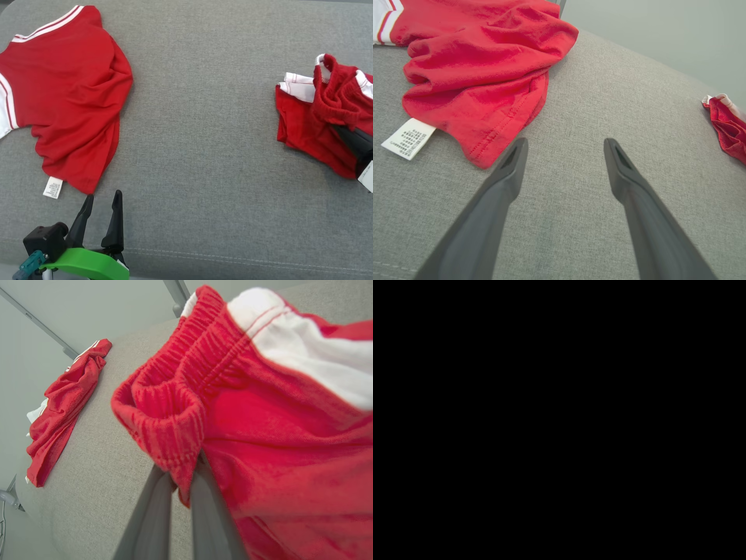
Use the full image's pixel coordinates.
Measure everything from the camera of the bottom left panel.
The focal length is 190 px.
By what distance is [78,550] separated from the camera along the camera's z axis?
0.231 metres

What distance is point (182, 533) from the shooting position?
16.7cm

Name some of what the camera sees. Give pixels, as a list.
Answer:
- white panel (315, 354)
- ribbed elastic waistband (174, 409)

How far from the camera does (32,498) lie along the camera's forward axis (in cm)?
33.0

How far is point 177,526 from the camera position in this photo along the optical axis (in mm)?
171

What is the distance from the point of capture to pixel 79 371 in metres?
0.356

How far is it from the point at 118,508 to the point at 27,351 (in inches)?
46.76

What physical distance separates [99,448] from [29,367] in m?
1.095

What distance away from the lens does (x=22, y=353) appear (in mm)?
953

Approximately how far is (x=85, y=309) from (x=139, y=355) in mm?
686

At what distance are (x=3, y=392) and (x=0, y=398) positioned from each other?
0.035m

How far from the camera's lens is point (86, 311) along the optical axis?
2.670 feet

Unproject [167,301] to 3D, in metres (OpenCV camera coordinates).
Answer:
(-0.065, -0.414, 0.660)

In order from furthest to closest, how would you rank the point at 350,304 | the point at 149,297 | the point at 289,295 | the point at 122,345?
the point at 149,297 > the point at 122,345 > the point at 289,295 > the point at 350,304

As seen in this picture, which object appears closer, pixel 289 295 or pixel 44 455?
pixel 289 295

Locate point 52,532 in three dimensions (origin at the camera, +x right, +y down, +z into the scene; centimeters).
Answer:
(-20.1, 17.0, 27.1)

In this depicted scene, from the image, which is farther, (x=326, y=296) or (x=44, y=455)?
(x=44, y=455)

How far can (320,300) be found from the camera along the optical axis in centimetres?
22.4
